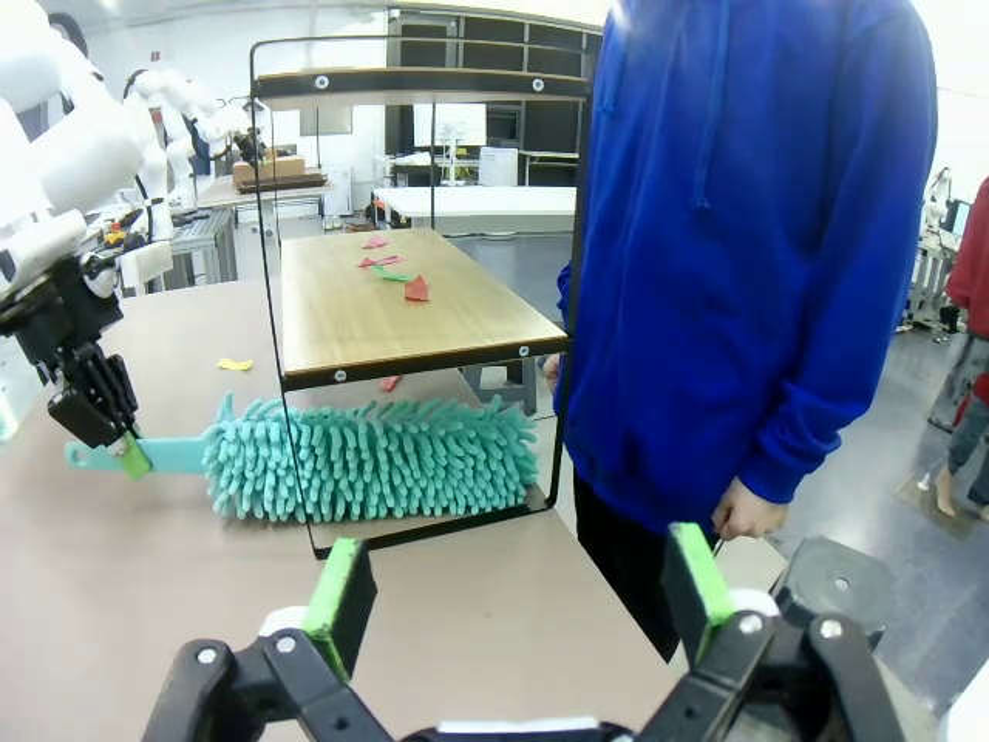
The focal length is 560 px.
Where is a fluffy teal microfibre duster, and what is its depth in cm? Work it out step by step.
Location: (371, 459)
Opposite edges: (369, 520), (370, 403)
Span in the image = √((370 − 369)² + (520 − 403)²) = 117 px
Real span ≈ 10.0 cm
Depth = focal length × real span / span in the image = 560 × 10.0 / 117 = 47.9 cm
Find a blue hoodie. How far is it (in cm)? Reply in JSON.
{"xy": [742, 231], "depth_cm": 37.8}
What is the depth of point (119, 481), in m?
0.468
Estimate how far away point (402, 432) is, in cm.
45.7
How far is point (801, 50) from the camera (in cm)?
29.4
